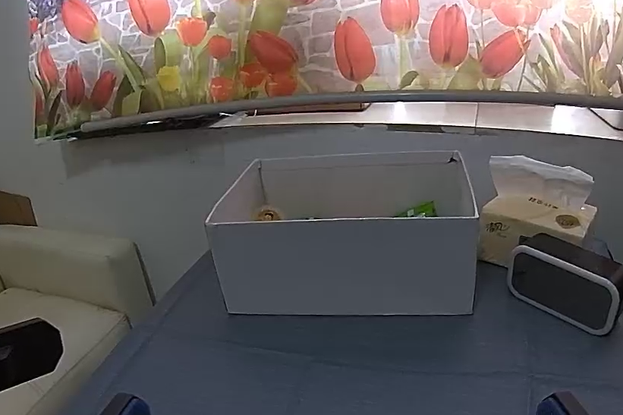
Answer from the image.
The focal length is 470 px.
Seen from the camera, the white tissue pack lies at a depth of 53.4 centimeters.
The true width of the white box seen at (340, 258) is 28.1 centimeters.
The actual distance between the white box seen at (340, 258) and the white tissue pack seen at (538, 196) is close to 26.0 centimeters.
